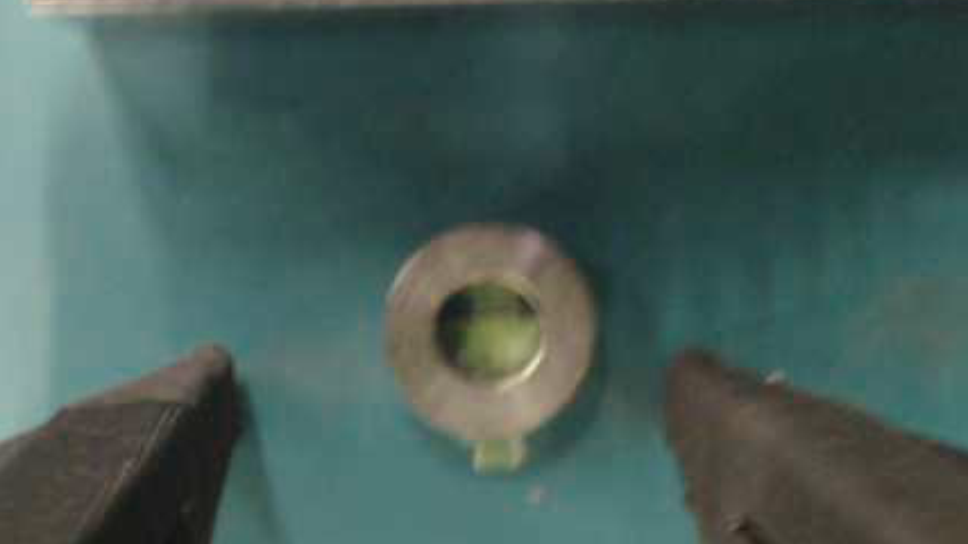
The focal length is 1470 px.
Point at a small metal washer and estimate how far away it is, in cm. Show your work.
Position in the image: (477, 411)
Edges: (490, 225), (490, 440)
Apparent size = 440 - 225 = 215 px
Actual size: about 2.4 cm
Distance = focal length * actual size / apparent size = 1470 * 2.4 / 215 = 16.4 cm
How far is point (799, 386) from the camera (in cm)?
16.6
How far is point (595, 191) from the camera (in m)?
0.163
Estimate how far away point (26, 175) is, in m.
0.163
